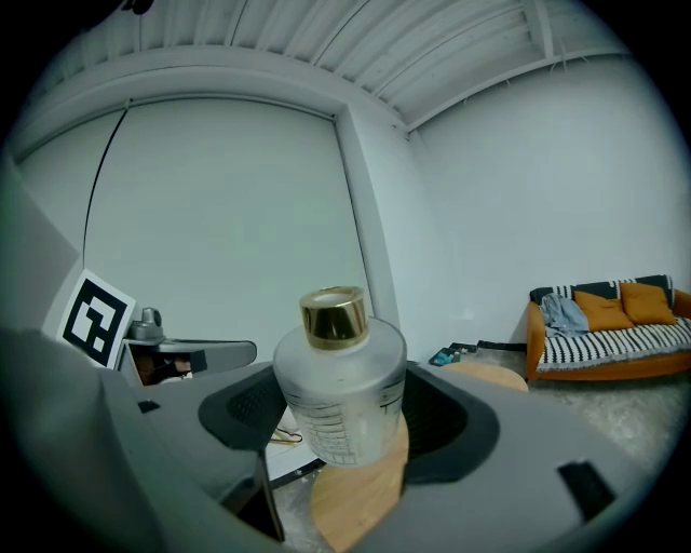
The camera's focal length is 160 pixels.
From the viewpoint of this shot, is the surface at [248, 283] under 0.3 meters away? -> no
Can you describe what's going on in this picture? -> A gripper with dark pads is holding a frosted bottle with a shiny gold top in a pale room with a ribbed ceiling. Off to the right is an orange sofa with a striped cover and cushions, and a black-and-white square marker stands on the left. Parts of a wooden surface can be seen below the bottle.
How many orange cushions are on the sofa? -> Two cushions.
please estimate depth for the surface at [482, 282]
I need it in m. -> 1.411
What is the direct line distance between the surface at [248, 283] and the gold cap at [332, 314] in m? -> 0.834
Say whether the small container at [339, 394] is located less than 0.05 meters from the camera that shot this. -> no
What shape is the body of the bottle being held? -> It is a rounded cylinder with sloping shoulders.
